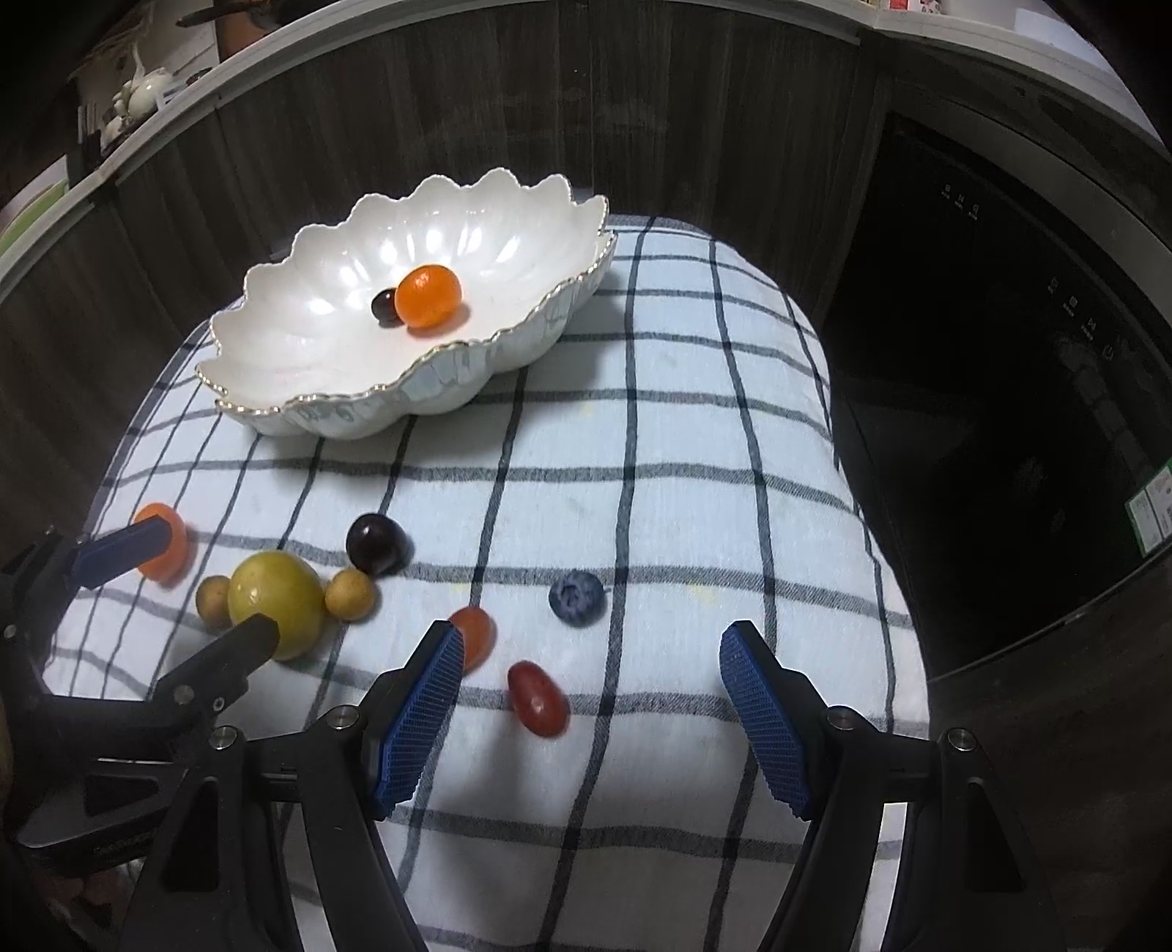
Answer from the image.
(1) Which is the smaller physical object here, the red oval fruit at 539,702 or the orange fruit at 429,292?
1: the orange fruit 2: the red oval fruit
Solution: 2: the red oval fruit
(2) Choose farther or closer: relative to the camera, which way must the blueberry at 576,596 move to reach the orange fruit at 429,292?
1: closer 2: farther
Solution: 2: farther
(3) Which way, left or right, should the green-yellow fruit at 278,586 be dragged across the image to reach the checked cloth at 661,454?
1: right 2: left
Solution: 1: right
(4) Take the orange fruit at 429,292 as the reference point: in the frame, is the checked cloth at 661,454 up or down from it?
1: down 2: up
Solution: 1: down
(5) Robot gripper fingers open to 3.3 cm: is the blueberry too wide to fit between them?
1: Yes 2: No
Solution: 2: No
(6) As the camera sees it, how much left or right, up or down, and forward or back does the red oval fruit at 539,702 need to travel to get to the orange fruit at 429,292?
1: right: 8.2 cm; up: 20.0 cm; forward: 9.9 cm 2: right: 8.2 cm; down: 20.0 cm; forward: 9.9 cm 3: left: 8.2 cm; up: 20.0 cm; forward: 9.9 cm 4: left: 8.2 cm; down: 20.0 cm; forward: 9.9 cm
Solution: 3: left: 8.2 cm; up: 20.0 cm; forward: 9.9 cm
